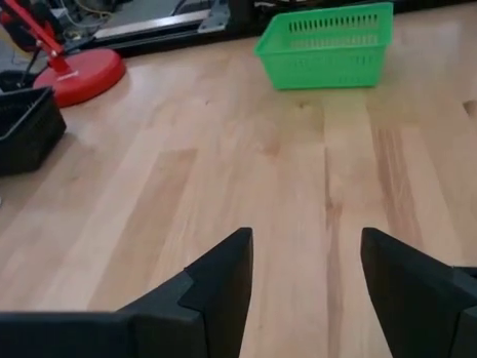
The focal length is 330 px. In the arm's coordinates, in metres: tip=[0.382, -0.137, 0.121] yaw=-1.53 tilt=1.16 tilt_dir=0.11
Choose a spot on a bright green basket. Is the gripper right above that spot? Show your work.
Bright green basket: at (349, 29)
Where the gripper would land: below the image
Gap right in the image ≈ 0.076 m
Gap up in the image ≈ 0.393 m
Image right, in the arm's axes = (cos(yaw), sin(yaw)) = (cos(-1.53), sin(-1.53)) = (0.041, -0.999)
Image up, in the arm's axes = (-sin(yaw), cos(yaw)) = (0.999, 0.041)
Move = gap right × image right + gap up × image up = 0.076 × (0.041, -0.999) + 0.393 × (0.999, 0.041) = (0.396, -0.060) m
Target = tip + move = (0.382, -0.137) + (0.396, -0.060) = (0.778, -0.197) m
Length of the move = √(0.396² + (-0.060)²) = 0.401 m
Lined up (within 0.02 m)? 0.401 ≥ 0.02, so no
